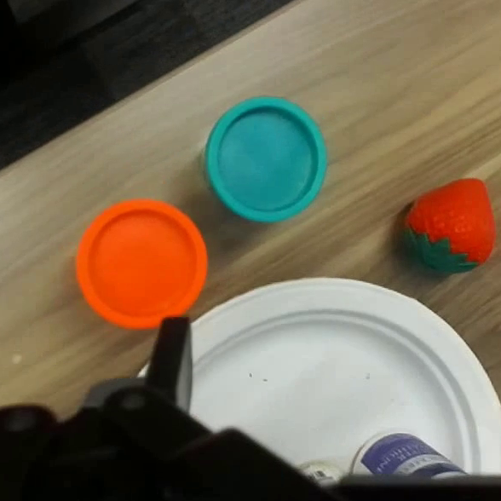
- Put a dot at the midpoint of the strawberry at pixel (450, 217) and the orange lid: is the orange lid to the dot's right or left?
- Left.
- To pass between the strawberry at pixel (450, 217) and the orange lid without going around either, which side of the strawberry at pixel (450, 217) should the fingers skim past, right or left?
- Left.
